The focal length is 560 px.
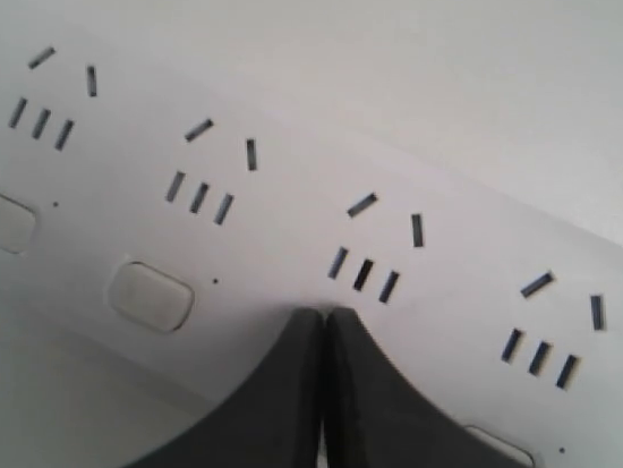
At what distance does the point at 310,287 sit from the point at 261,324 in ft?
0.05

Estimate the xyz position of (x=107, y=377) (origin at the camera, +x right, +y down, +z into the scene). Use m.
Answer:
(-0.048, 0.034, 0.134)

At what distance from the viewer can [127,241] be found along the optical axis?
0.13m

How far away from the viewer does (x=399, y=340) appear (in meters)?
0.12

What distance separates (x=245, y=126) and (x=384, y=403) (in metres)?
0.07

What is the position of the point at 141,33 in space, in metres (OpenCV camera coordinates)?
(-0.040, -0.047, 0.130)

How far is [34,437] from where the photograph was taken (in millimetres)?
136

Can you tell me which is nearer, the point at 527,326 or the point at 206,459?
the point at 206,459

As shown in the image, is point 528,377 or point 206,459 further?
point 528,377

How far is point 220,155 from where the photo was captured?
126 mm

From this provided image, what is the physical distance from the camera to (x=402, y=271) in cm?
12.3

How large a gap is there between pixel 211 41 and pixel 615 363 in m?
0.12

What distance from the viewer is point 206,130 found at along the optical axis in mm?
126

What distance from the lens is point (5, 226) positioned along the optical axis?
0.426 ft

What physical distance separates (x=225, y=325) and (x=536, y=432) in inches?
2.79

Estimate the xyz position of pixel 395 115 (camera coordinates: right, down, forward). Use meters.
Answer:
(0.020, -0.028, 0.128)

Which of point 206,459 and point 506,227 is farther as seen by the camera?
point 506,227

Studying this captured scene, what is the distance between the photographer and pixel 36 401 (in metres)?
0.14

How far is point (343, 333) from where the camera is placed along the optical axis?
0.334ft

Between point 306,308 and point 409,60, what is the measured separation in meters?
0.06
